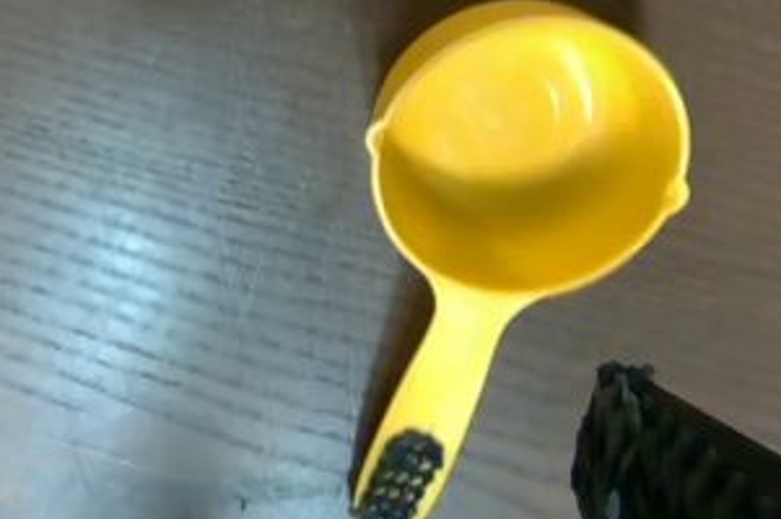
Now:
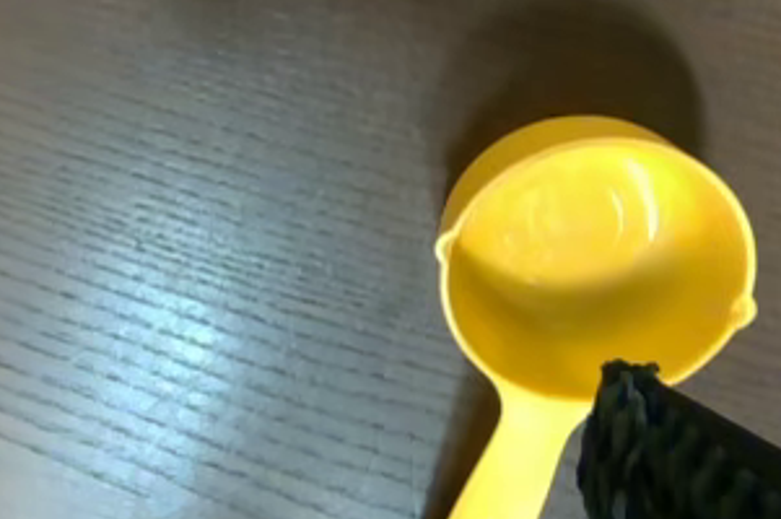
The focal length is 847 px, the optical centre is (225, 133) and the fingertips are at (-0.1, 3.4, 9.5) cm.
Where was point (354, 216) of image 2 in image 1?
[284, 115]
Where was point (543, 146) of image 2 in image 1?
[476, 34]
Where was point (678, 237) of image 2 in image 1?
[613, 126]
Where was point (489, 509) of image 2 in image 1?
[424, 406]
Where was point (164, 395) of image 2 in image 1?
[94, 307]
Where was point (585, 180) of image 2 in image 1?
[519, 69]
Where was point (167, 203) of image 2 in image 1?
[90, 106]
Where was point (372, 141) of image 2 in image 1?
[301, 35]
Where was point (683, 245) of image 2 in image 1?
[618, 134]
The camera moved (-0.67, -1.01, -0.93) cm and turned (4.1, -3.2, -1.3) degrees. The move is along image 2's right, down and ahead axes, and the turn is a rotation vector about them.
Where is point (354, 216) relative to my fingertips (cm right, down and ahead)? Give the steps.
Same point in image 1: (284, 115)
Lens distortion: small
With the camera's turn undone = (284, 115) rotated by (-4.1, 3.2, 1.3) degrees = (332, 178)
Disparity in y = 178 − 216 = -38 px
Pixels from centre = 178 − 133 = 45 px
Depth = (focal length × move down − pixels from centre × move ahead) ÷ disparity = (847 × (-1.01) − 45 × (-0.93)) ÷ (-38) = (-855.47 − (-41.85)) ÷ (-38) = -813.62 ÷ (-38) = 21.4 cm
Right of the camera = (x − centre x) × depth ÷ focal length = (354 − 225) × 21.4 ÷ 847 = 3.3 cm
Down from the camera = (y − centre y) × depth ÷ focal length = (216 − 133) × 21.4 ÷ 847 = 2.1 cm
Offset = (right, down, depth) − fingertips = (3.3, 2.1, 21.4) − (-0.1, 3.4, 9.5) = (3.4, -1.3, 11.9) cm
Would the fingertips close on that exact spot? no
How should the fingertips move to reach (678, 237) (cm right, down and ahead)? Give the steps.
Same point in image 1: (613, 126)
Lens distortion: small
With the camera's turn undone = (613, 126) rotated by (-4.1, 3.2, 1.3) degrees = (672, 197)
Disparity in y = 197 − 237 = -40 px
Pixels from centre = 197 − 133 = 64 px
Depth = (focal length × move down − pixels from centre × move ahead) ÷ disparity = (847 × (-1.01) − 64 × (-0.93)) ÷ (-40) = (-855.47 − (-59.52)) ÷ (-40) = -795.95 ÷ (-40) = 19.9 cm
Right of the camera ≈ 10.8 cm
Down from the camera ≈ 2.5 cm
Offset = (right, down, depth) − fingertips = (10.8, 2.5, 19.9) − (-0.1, 3.4, 9.5) = (10.9, -0.9, 10.4) cm
Would the fingertips close on that exact spot? no
